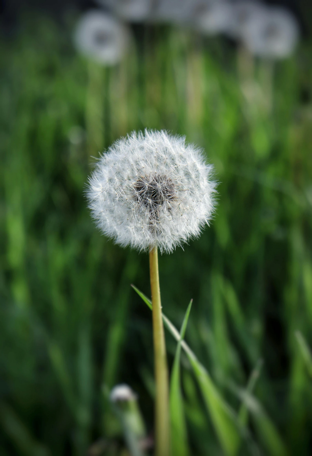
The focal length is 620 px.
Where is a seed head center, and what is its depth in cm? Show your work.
Location: (154, 191)
Opposite edges: (134, 196), (175, 186)
Apparent size = √((175 − 134)² + (196 − 186)²) = 42 px
Physical size ≈ 1.4 cm
Depth = focal length × physical size / apparent size = 620 × 1.4 / 42 = 20.7 cm
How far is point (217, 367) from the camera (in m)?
0.280
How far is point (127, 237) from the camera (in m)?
0.203
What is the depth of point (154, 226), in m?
0.201
